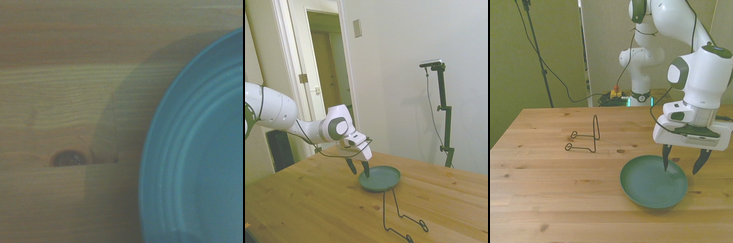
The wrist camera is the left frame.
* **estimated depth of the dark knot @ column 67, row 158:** 169 millimetres
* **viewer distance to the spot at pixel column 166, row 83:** 189 millimetres
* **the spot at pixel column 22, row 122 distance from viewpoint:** 168 millimetres
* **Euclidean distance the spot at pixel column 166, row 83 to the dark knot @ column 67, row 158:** 75 millimetres
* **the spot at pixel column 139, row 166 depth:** 175 millimetres
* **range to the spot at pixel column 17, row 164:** 163 millimetres
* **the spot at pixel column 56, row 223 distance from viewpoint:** 161 millimetres
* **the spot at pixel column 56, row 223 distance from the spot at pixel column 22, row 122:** 58 millimetres
